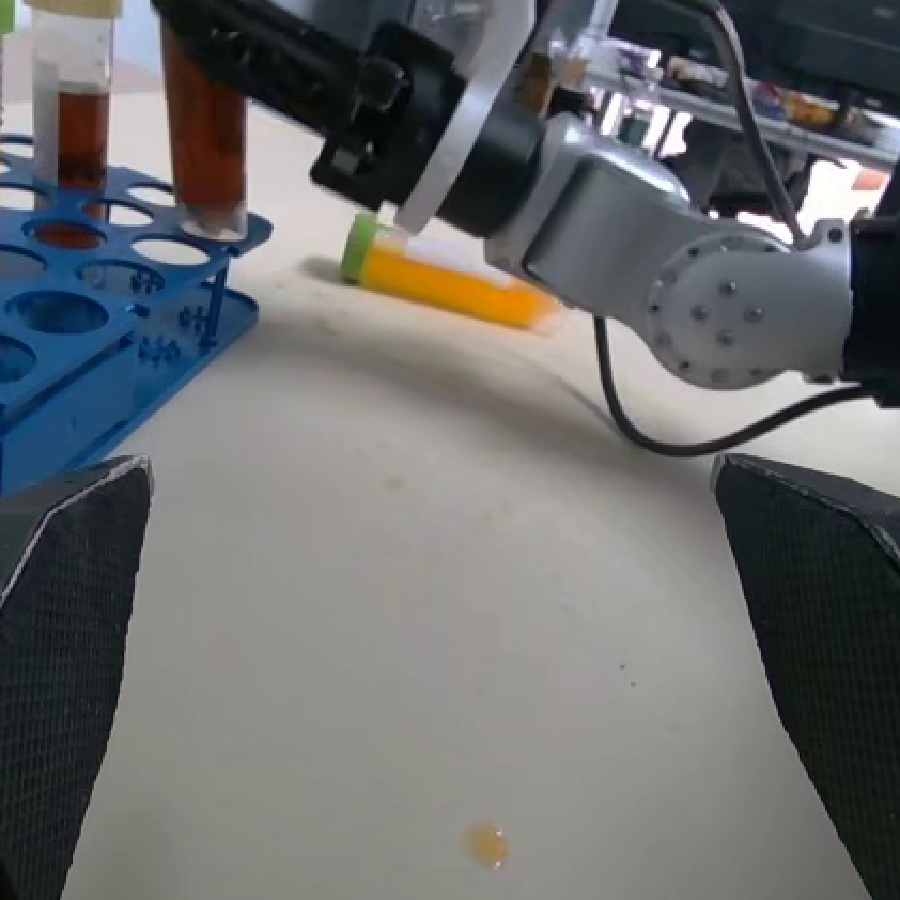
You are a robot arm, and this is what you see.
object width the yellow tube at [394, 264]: 2.7 cm
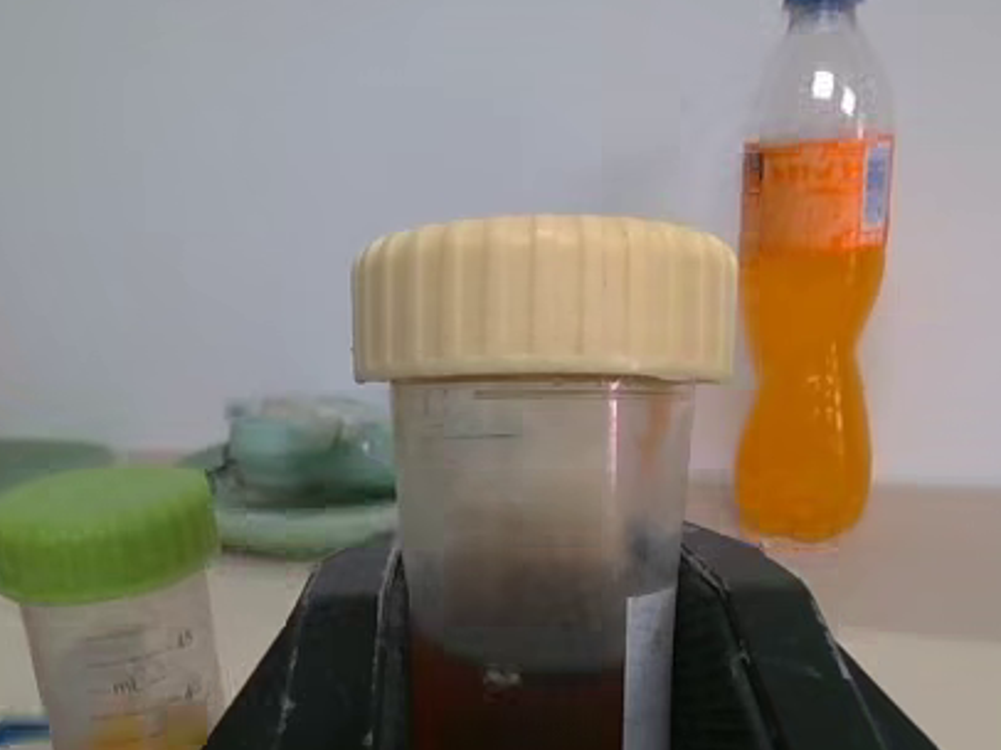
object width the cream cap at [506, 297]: 1.1 cm
